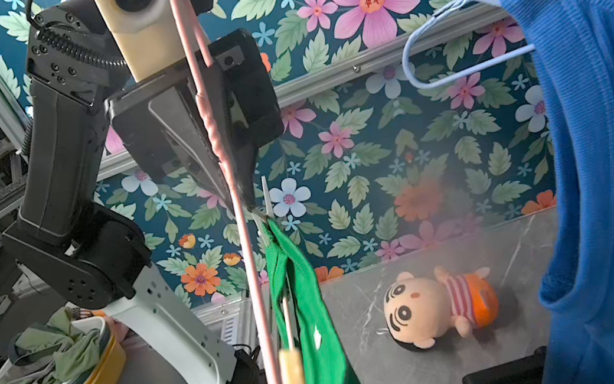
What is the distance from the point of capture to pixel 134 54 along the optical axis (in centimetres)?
22.2

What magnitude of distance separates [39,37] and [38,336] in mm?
778

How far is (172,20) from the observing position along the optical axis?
20.9 centimetres

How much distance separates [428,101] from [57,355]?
0.817 m

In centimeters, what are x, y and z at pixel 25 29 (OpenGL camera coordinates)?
(-46.5, 24.8, -62.6)

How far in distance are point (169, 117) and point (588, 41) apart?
8.95 inches

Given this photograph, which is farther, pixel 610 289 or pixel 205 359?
pixel 205 359

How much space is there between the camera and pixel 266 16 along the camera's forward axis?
2.110 feet

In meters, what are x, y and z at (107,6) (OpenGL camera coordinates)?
(-0.093, 0.080, -0.179)

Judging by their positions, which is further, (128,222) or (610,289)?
(128,222)

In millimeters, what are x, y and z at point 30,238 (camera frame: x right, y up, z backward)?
(-292, -46, -400)

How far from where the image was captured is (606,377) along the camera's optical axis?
0.342 meters

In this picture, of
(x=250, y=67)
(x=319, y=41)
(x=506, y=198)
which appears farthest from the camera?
(x=506, y=198)

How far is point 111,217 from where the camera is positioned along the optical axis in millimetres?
479

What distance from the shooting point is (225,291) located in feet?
3.018

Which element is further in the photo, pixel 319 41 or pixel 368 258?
pixel 368 258

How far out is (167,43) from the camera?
8.83 inches

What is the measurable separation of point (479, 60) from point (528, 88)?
110mm

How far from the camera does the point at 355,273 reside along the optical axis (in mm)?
845

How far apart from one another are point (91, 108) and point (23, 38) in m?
0.447

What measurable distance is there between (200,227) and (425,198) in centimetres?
47.3

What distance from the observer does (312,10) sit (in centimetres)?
64.3

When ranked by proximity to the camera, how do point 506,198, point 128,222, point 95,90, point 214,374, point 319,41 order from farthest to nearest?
point 506,198 > point 319,41 > point 214,374 > point 128,222 > point 95,90
